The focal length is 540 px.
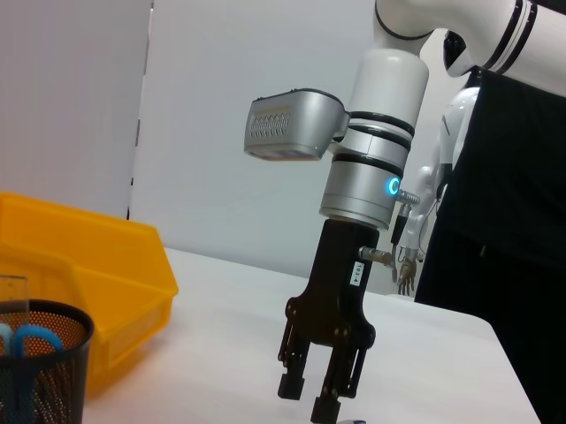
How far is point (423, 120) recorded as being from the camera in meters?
2.240

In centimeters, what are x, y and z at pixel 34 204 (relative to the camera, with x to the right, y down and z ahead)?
(-25.2, -1.0, 56.4)

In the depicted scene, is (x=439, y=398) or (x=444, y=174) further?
(x=444, y=174)

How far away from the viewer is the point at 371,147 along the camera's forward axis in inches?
15.58

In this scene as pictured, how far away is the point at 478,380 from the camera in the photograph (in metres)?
0.600

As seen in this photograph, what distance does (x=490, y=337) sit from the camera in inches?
28.65

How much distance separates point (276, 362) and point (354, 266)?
213 mm

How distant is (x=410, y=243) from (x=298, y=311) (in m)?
2.016

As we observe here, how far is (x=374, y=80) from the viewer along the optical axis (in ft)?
1.336

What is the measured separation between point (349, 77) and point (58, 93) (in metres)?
0.405

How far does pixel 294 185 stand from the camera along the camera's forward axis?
33.33 inches

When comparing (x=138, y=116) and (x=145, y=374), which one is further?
(x=138, y=116)

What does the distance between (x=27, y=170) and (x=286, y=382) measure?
1.305ft

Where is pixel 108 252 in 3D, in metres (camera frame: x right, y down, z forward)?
(-0.171, 0.039, 0.549)

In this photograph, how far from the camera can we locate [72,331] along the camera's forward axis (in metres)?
0.370

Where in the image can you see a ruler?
(11, 289)

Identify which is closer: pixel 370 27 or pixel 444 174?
pixel 370 27

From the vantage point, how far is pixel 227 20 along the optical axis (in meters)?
0.817
